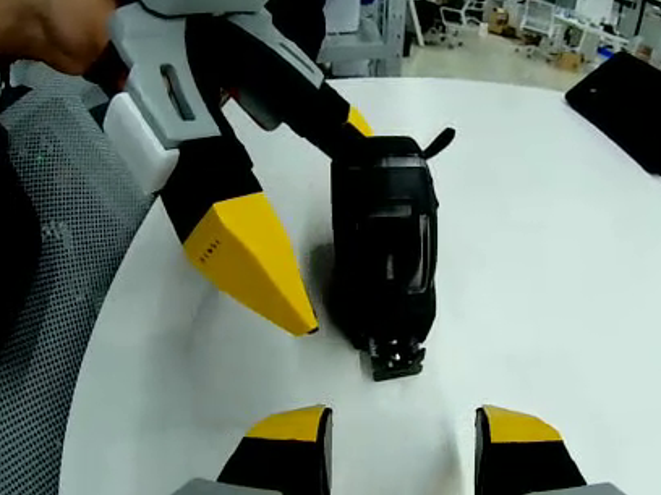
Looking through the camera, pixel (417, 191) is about 135 millimetres away.
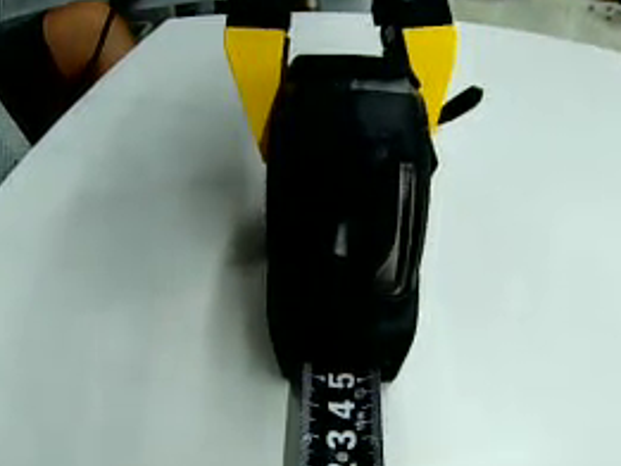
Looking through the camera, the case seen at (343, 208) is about 131 millimetres away.
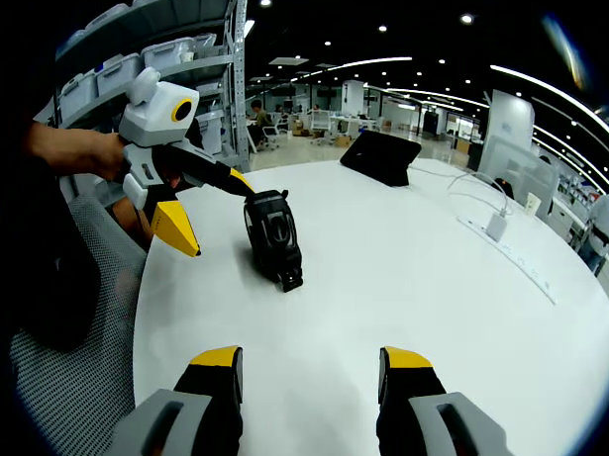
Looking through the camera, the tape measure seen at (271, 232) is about 212 millimetres away.
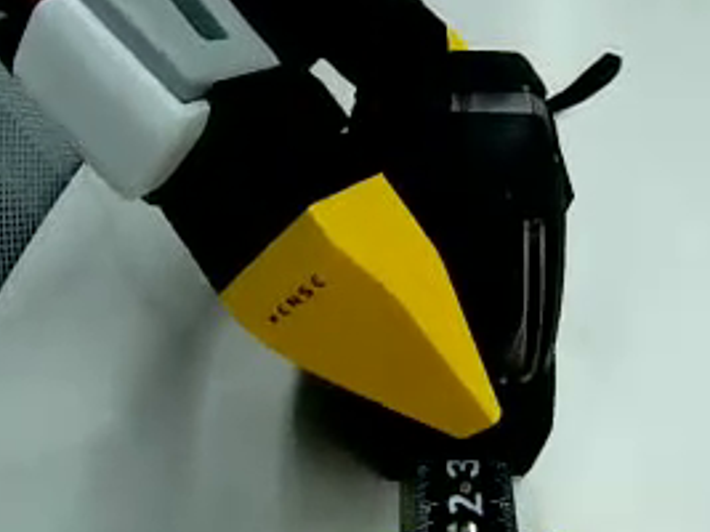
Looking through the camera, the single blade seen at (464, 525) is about 109 millimetres away.
